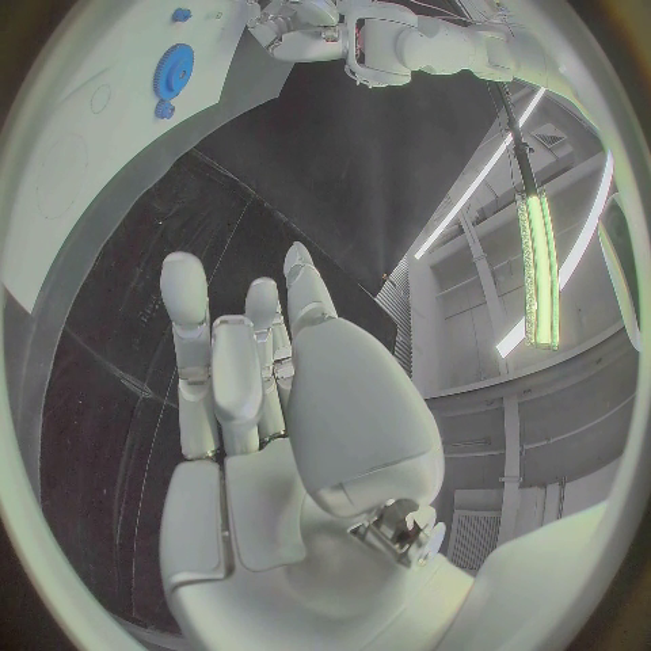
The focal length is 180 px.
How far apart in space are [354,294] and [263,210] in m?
0.639

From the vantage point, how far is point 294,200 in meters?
0.824

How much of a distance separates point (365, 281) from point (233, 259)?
2.673 feet

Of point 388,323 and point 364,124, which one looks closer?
point 364,124

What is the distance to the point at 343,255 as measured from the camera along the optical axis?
41.24 inches

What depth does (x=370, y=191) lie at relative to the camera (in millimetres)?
813

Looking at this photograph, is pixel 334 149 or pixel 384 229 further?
pixel 384 229

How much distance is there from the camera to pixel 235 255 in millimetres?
715

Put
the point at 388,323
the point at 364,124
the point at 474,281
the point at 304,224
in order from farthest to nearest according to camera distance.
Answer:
the point at 474,281, the point at 388,323, the point at 304,224, the point at 364,124

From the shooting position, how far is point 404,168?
2.398 ft

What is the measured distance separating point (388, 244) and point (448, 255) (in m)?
2.413

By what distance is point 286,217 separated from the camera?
87.8cm

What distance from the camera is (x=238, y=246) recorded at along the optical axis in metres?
0.725

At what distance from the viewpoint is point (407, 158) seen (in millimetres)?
691

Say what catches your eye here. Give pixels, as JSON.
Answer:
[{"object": "empty palm", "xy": [266, 509]}]

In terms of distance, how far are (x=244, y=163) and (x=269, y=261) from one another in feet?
1.316

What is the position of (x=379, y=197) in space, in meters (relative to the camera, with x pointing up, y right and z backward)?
(0.532, 0.314, -0.834)

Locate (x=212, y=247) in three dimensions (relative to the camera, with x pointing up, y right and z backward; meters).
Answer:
(0.257, -0.442, -0.659)
